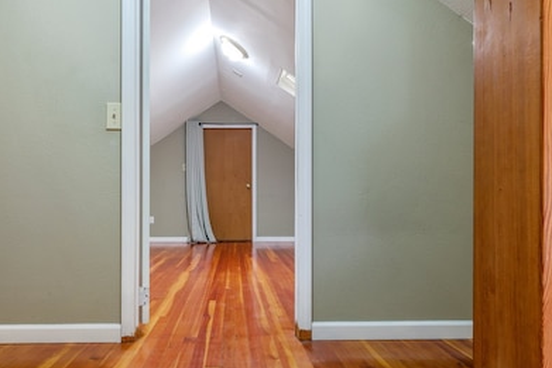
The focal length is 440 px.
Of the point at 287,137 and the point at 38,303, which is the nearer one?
the point at 38,303

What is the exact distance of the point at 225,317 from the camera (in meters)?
2.22

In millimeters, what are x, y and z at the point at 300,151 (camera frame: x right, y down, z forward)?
(98, -137, 1946)

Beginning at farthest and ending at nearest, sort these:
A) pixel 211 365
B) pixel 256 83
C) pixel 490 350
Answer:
pixel 256 83 > pixel 211 365 > pixel 490 350

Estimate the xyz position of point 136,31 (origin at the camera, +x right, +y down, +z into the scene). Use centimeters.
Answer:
(-60, -65, 189)

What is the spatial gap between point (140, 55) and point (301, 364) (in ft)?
4.72

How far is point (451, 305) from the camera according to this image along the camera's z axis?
6.46 ft

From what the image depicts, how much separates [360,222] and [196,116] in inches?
193

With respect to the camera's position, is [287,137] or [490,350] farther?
[287,137]

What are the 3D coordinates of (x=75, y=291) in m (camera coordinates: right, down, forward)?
(-0.85, 0.45, 1.79)

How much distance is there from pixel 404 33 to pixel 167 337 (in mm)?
1681

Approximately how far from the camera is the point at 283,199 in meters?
6.61

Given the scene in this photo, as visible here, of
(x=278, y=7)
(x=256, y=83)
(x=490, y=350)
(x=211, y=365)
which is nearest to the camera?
(x=490, y=350)

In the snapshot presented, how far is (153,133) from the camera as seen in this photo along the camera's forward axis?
549cm

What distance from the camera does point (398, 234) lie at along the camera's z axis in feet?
6.48

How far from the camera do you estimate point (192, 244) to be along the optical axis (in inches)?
243

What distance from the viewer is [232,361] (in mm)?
1597

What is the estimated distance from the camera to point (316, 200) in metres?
1.94

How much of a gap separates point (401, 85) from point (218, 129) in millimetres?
4785

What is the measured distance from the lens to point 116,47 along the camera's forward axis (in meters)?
1.87

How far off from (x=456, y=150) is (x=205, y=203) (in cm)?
476

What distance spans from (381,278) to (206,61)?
350 centimetres

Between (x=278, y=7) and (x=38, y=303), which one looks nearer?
(x=38, y=303)
